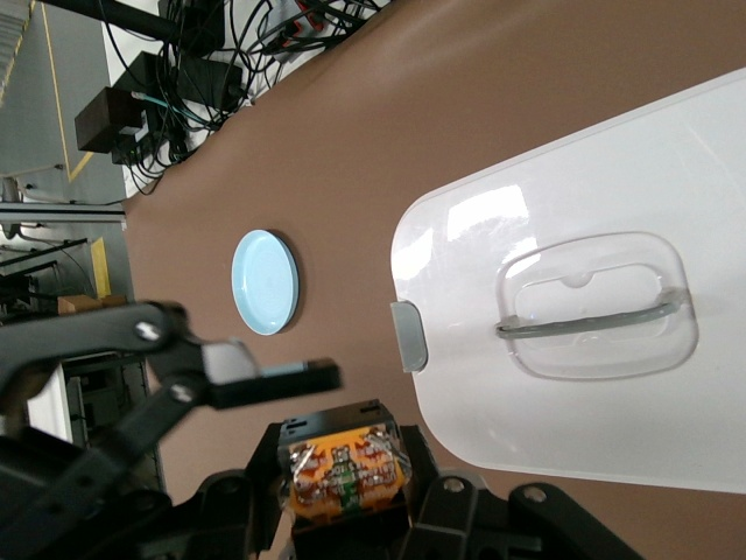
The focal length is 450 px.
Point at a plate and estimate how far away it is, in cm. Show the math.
Pixel: (265, 271)
Edge pixels: (265, 231), (265, 334)
Apparent size = 334 - 231 = 103 px
Physical size: about 18.3 cm
Depth = focal length * physical size / apparent size = 450 * 18.3 / 103 = 80.0 cm
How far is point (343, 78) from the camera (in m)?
0.652
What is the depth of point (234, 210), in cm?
86.7
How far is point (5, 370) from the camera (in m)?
0.158
